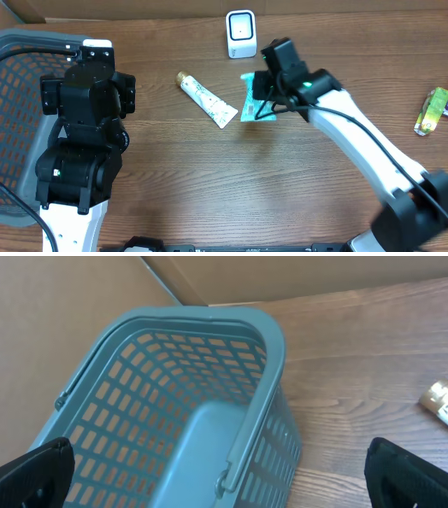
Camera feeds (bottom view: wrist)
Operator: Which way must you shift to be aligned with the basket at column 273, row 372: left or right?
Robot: right
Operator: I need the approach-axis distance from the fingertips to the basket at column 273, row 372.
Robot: 5.5 in
